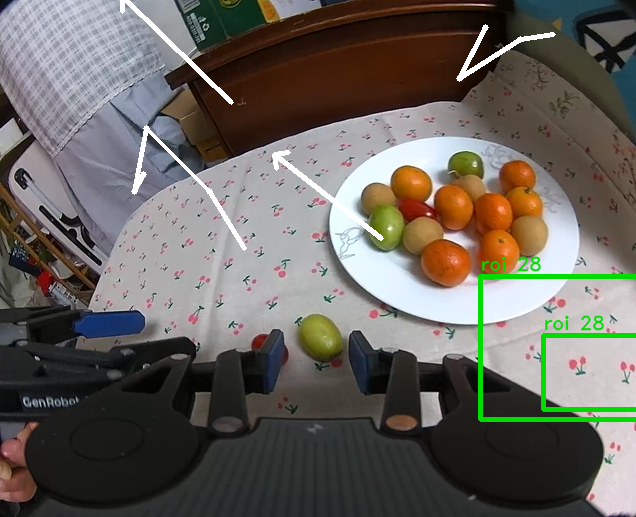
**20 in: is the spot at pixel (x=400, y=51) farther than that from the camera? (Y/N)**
N

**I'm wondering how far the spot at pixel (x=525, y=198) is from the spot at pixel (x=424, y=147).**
4.9 in

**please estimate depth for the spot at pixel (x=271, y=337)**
5.0 in

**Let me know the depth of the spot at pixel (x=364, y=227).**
8.9 in

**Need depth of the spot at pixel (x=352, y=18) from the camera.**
10.1 in

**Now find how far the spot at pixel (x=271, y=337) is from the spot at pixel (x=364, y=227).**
5.2 in

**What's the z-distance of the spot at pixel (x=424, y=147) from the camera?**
10.4 in

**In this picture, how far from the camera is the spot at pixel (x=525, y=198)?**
6.6 in

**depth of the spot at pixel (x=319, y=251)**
9.4 in

